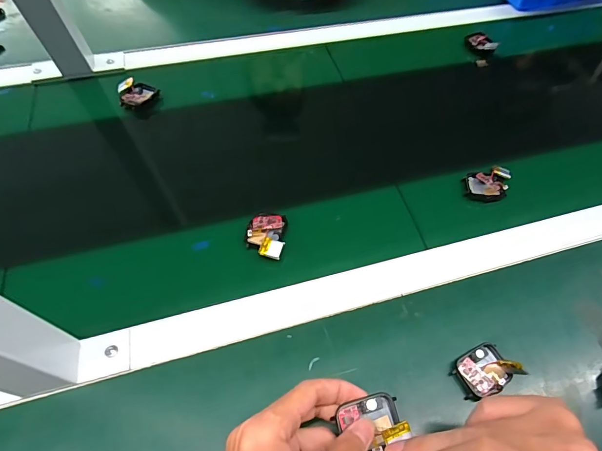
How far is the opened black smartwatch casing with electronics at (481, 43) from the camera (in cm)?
60.3
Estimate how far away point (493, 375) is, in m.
0.318
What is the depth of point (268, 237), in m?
0.382
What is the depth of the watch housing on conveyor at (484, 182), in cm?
44.6
